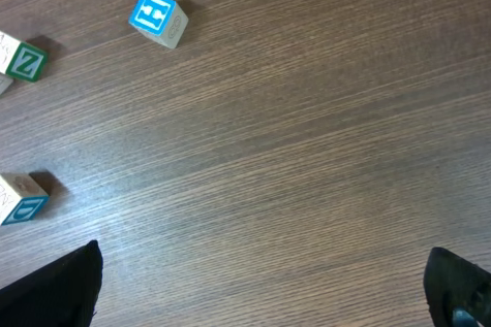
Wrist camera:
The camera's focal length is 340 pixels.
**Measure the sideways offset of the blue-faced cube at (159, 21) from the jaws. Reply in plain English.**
With respect to the gripper tips, the lateral displacement of the blue-faced cube at (159, 21) is 8.2 centimetres to the left.

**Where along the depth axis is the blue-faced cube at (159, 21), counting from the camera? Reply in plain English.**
The camera's distance to the blue-faced cube at (159, 21) comes out to 25.9 centimetres.

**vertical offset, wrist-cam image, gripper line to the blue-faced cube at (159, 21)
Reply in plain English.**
In the tool frame, the up-or-down offset from the tool line to the blue-faced cube at (159, 21) is 4.8 centimetres up.

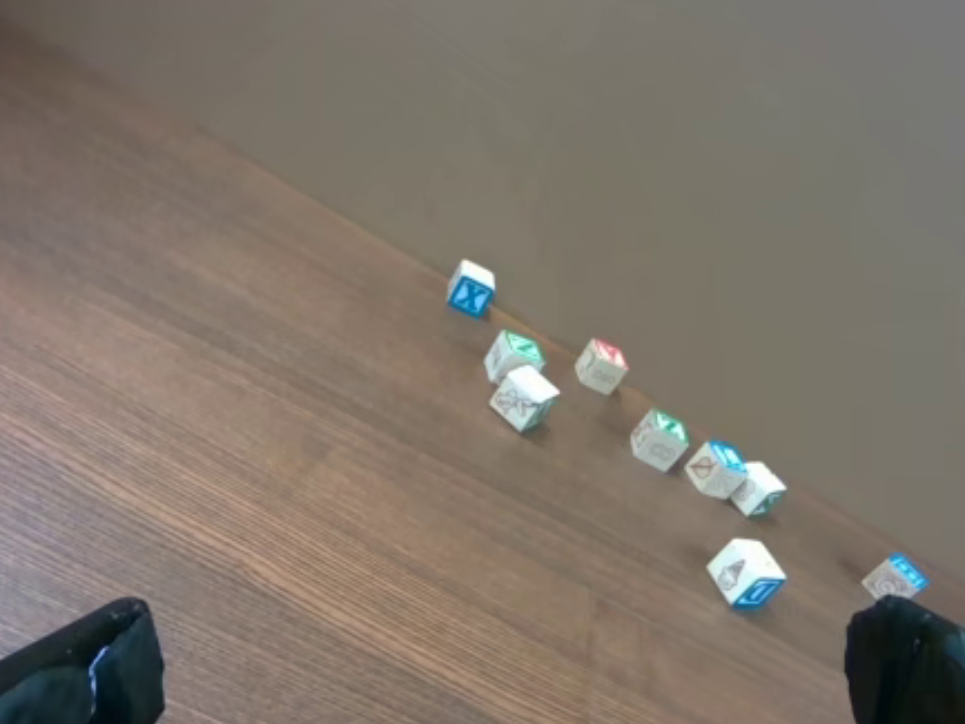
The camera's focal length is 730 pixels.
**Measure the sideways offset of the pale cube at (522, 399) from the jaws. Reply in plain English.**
With respect to the gripper tips, the lateral displacement of the pale cube at (522, 399) is 0.3 centimetres to the right.

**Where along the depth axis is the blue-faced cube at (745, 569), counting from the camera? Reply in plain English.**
The camera's distance to the blue-faced cube at (745, 569) comes out to 44.7 centimetres.

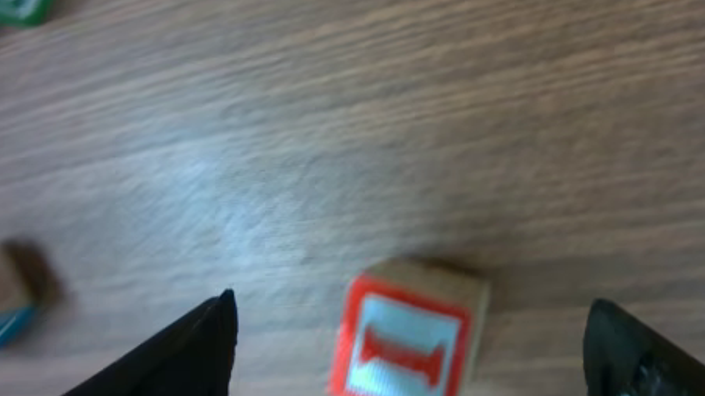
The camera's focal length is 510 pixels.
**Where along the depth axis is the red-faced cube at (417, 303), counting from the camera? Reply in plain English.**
The camera's distance to the red-faced cube at (417, 303) comes out to 11.4 centimetres.

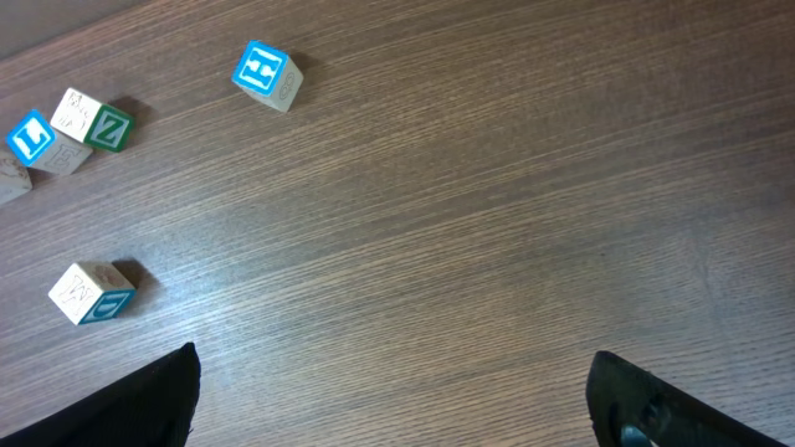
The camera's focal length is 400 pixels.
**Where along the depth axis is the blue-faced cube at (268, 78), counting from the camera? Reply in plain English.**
The camera's distance to the blue-faced cube at (268, 78) comes out to 25.9 centimetres.

